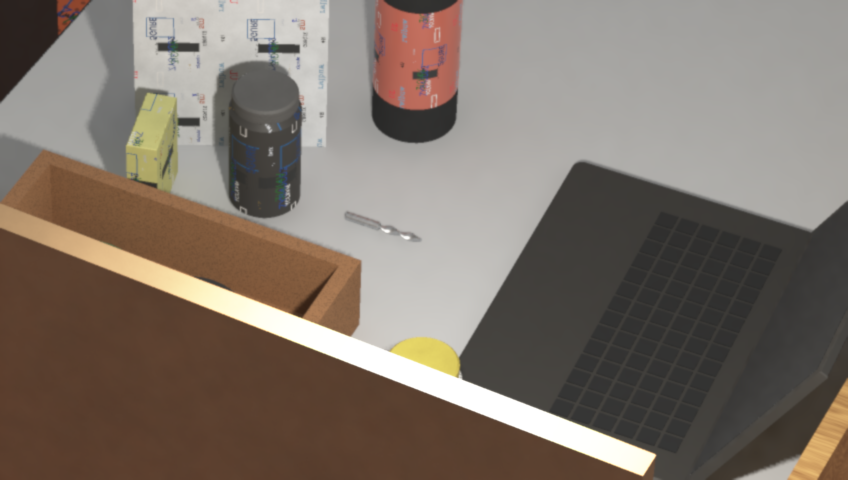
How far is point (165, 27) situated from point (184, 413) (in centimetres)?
78.6

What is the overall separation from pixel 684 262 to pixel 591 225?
0.09 metres

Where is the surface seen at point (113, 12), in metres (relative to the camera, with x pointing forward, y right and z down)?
(3.528, -0.284, -0.208)

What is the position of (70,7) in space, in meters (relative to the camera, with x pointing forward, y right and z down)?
(4.556, -0.417, -0.275)

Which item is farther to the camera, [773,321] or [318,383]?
[773,321]

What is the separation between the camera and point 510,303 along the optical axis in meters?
3.26

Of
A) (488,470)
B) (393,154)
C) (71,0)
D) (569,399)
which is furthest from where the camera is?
(71,0)

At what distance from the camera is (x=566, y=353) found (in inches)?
126.58

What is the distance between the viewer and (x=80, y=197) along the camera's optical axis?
10.756 feet

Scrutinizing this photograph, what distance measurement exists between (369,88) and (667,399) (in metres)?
0.46

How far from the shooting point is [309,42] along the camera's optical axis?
3321mm

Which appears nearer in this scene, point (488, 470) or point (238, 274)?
point (488, 470)

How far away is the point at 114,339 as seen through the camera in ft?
8.42

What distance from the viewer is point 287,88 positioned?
3.27 m

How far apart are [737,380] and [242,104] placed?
47.7 cm

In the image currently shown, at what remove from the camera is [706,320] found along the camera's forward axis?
3248mm

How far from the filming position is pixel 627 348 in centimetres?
322.1
